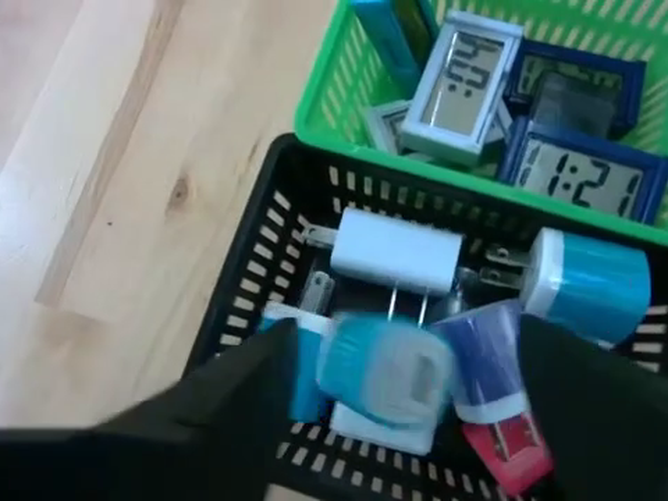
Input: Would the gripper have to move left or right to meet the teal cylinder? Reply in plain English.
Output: The teal cylinder? right.
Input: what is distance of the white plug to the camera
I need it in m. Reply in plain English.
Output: 0.167 m, roughly.
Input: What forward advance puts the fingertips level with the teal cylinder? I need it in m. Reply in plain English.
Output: 0.034 m from the fingertips.
